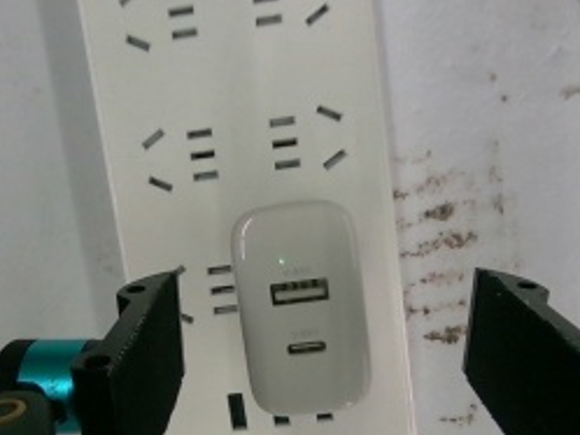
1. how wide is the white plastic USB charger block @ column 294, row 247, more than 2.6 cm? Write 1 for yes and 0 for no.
1
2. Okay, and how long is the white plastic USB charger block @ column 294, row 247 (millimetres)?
66 mm
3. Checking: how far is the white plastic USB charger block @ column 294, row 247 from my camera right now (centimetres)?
16 cm
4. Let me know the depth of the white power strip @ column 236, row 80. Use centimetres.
15 cm
